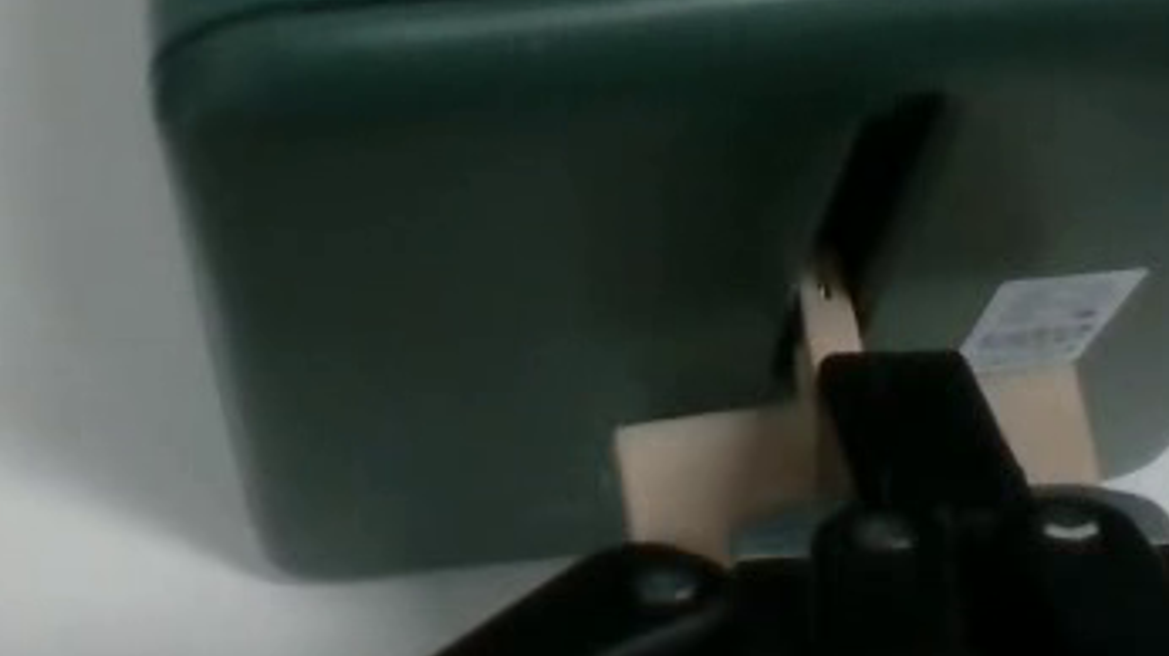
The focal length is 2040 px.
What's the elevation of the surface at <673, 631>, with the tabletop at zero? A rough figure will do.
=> 164 millimeters
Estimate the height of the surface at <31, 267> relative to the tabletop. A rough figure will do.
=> 0 millimeters
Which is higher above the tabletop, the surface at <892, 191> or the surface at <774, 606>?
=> the surface at <774, 606>
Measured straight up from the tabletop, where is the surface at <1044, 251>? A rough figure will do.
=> 110 millimeters
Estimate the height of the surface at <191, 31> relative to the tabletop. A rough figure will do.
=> 156 millimeters
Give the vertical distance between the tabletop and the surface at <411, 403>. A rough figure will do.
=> 84 millimeters
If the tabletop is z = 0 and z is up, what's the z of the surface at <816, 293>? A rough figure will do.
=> 109 millimeters
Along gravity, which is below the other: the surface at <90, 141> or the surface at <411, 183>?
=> the surface at <90, 141>
